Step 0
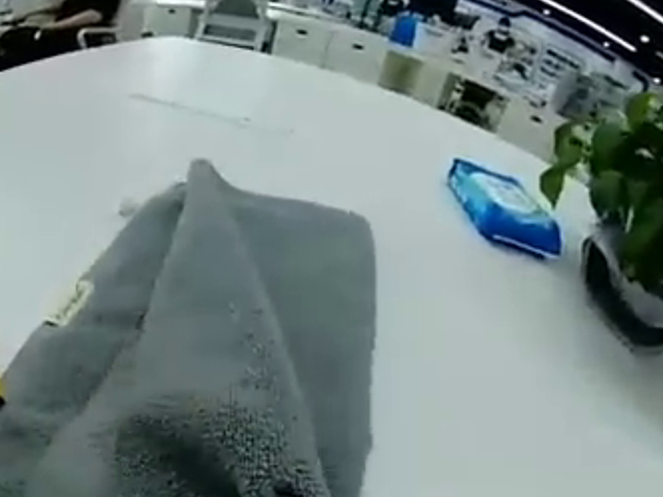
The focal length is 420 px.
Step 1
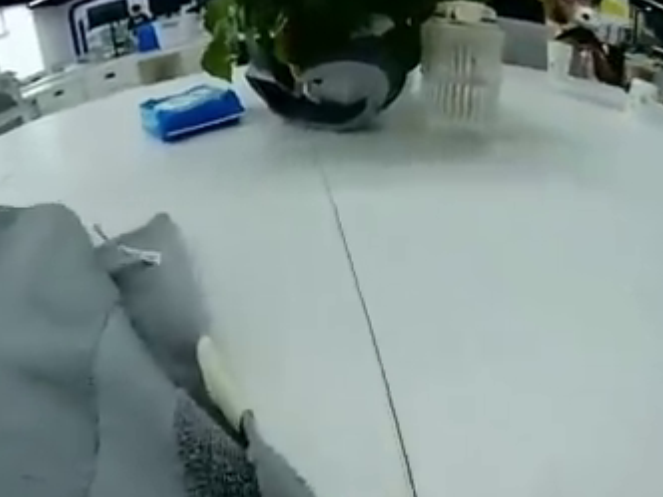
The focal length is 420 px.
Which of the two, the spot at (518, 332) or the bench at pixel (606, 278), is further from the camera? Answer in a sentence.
When the spot at (518, 332) and the bench at pixel (606, 278) are compared by camera distance, the farther is the bench at pixel (606, 278).

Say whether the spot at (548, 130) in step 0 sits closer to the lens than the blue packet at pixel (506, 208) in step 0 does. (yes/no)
no

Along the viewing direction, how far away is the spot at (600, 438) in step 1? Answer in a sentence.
The range from the camera to the spot at (600, 438) in step 1 is 12.9 centimetres.

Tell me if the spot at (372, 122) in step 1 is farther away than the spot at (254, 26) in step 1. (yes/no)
yes

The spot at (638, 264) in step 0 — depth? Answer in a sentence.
Relative to the camera, the spot at (638, 264) in step 0 sits at a depth of 33.7 centimetres.

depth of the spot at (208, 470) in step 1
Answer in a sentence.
The spot at (208, 470) in step 1 lies at roughly 11.4 centimetres from the camera.

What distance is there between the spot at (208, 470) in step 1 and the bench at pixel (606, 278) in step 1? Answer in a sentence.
The distance of the spot at (208, 470) in step 1 from the bench at pixel (606, 278) in step 1 is about 23.4 centimetres.

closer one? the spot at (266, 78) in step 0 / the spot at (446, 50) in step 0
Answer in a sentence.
In the comparison between the spot at (266, 78) in step 0 and the spot at (446, 50) in step 0, the closer to the camera is the spot at (266, 78) in step 0.

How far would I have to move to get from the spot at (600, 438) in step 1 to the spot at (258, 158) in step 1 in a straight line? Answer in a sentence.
The 3D distance between the spot at (600, 438) in step 1 and the spot at (258, 158) in step 1 comes to 34.8 centimetres.

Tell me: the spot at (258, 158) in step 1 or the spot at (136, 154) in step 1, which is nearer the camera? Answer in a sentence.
Weighing the spot at (258, 158) in step 1 against the spot at (136, 154) in step 1 for camera distance, the nearer is the spot at (258, 158) in step 1.

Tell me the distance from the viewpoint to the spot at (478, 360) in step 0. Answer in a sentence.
The spot at (478, 360) in step 0 is at a depth of 28.6 centimetres.

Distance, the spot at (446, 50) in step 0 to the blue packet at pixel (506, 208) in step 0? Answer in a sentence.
The direct distance between the spot at (446, 50) in step 0 and the blue packet at pixel (506, 208) in step 0 works out to 284.3 centimetres.

